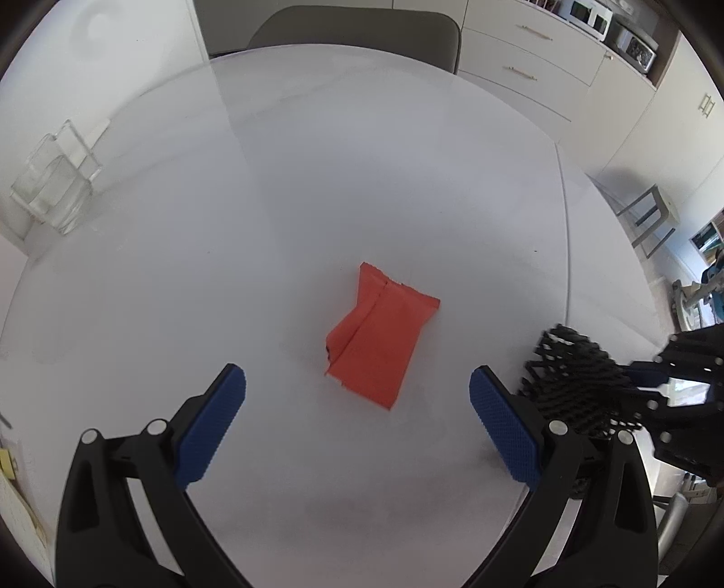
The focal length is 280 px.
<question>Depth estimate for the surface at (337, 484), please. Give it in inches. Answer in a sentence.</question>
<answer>The surface at (337, 484) is at a depth of 5.3 inches.</answer>
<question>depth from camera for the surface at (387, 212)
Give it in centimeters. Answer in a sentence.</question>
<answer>The surface at (387, 212) has a depth from the camera of 20.4 centimeters.</answer>
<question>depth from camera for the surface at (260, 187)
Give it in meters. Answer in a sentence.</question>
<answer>Looking through the camera, the surface at (260, 187) is about 0.213 meters away.</answer>
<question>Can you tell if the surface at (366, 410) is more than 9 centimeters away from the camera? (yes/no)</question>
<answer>Yes.</answer>
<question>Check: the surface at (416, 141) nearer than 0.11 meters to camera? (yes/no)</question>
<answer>No.</answer>
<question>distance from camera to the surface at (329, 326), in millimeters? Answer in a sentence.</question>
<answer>From the viewpoint of this photo, the surface at (329, 326) is 171 millimeters away.</answer>
